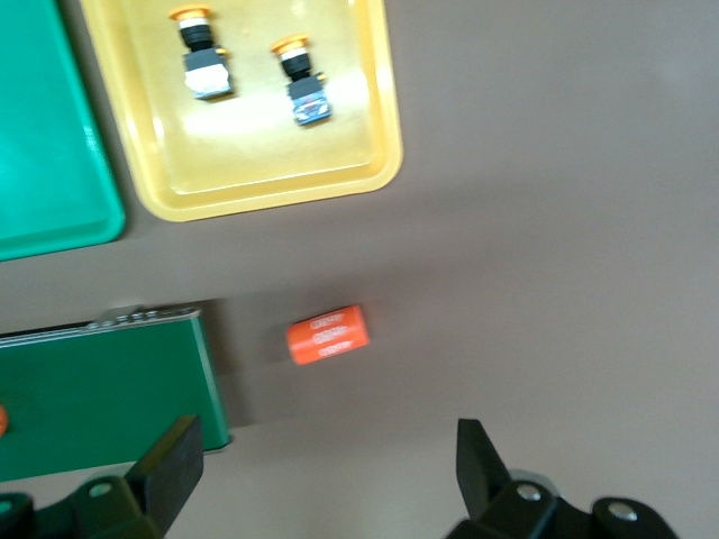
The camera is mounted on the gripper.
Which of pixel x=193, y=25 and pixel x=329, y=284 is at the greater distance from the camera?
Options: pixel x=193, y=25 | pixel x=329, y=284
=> pixel x=329, y=284
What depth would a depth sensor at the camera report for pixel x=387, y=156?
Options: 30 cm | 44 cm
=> 44 cm
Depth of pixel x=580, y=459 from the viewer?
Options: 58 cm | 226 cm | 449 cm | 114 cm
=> 58 cm
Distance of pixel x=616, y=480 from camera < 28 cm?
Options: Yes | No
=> No
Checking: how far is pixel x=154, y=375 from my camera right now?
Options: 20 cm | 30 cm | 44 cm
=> 44 cm
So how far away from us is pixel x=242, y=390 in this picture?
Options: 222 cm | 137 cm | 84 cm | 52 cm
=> 52 cm
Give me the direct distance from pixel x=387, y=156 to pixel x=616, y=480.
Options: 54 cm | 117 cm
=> 54 cm
